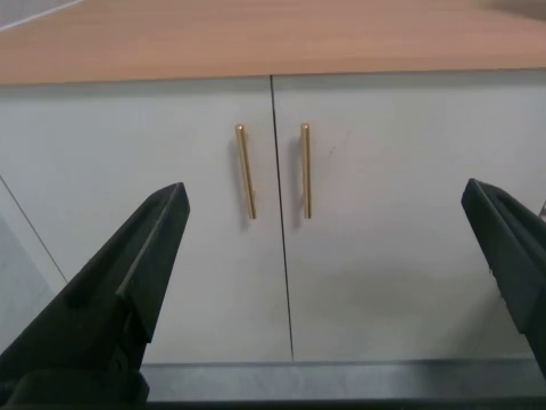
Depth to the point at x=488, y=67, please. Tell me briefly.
It's 39.5 cm away.
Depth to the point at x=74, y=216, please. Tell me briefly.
It's 58.2 cm away.
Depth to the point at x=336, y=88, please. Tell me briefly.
It's 43.2 cm away.
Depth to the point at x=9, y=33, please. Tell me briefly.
It's 58.2 cm away.
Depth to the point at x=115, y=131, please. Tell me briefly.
It's 48.3 cm away.
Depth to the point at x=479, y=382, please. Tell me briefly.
It's 84.3 cm away.
